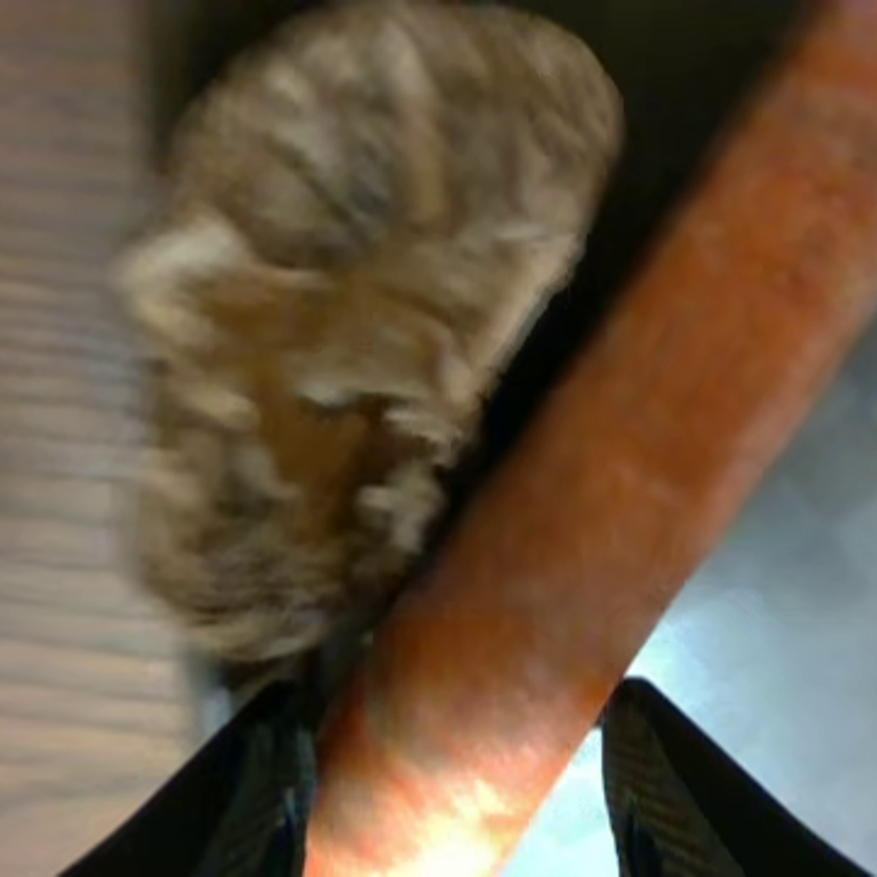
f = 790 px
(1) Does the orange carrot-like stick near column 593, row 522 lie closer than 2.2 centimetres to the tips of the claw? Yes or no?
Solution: No
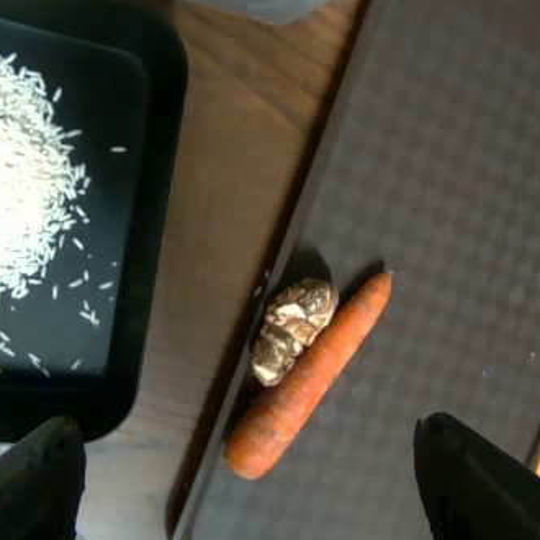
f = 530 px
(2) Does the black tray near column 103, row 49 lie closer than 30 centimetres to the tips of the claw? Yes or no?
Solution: Yes
